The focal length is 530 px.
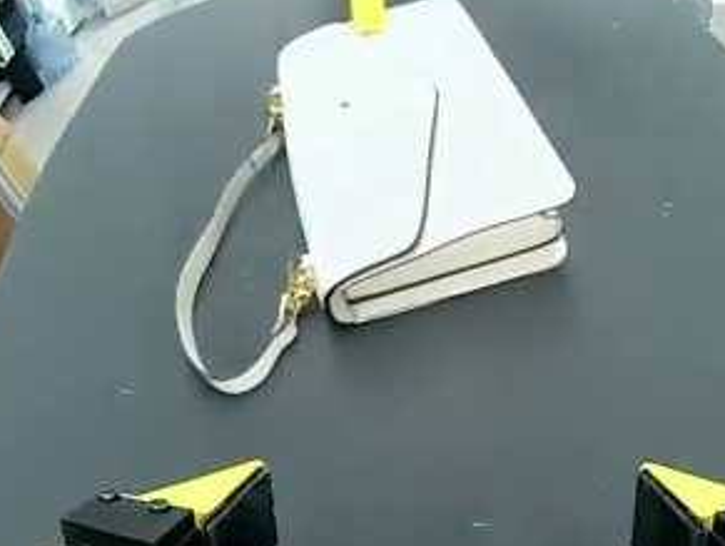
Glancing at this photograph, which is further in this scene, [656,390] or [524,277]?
[524,277]

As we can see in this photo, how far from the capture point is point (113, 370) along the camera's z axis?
0.317 m

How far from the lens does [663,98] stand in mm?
350

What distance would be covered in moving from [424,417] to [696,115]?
0.999ft

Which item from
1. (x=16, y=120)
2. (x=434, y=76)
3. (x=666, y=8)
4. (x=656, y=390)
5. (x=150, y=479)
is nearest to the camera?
(x=656, y=390)

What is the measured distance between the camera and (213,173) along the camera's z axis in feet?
1.359

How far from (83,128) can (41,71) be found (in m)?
3.248

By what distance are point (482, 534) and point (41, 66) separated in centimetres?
381.3

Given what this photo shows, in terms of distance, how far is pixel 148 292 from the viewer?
0.350 metres

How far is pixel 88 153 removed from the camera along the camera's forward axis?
506 mm

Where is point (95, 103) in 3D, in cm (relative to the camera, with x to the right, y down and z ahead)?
(-34.3, -21.1, 58.2)

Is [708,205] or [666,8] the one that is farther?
[666,8]

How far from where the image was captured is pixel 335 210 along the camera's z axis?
27.1 centimetres

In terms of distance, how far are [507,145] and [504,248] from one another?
0.053 metres

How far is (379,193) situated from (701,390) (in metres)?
0.192

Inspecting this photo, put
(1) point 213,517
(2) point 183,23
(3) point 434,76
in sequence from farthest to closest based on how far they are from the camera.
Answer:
(2) point 183,23, (3) point 434,76, (1) point 213,517

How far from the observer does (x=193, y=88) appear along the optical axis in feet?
1.714

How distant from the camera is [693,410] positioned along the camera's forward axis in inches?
8.36

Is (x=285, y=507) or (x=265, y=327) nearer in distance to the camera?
(x=285, y=507)

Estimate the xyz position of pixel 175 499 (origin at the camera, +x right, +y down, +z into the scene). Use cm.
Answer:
(-3.9, 4.4, 9.3)

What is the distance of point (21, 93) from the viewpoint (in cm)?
291.0

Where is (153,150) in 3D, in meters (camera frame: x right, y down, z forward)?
(-0.201, -0.114, 0.464)

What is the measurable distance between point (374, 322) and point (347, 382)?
0.123 ft
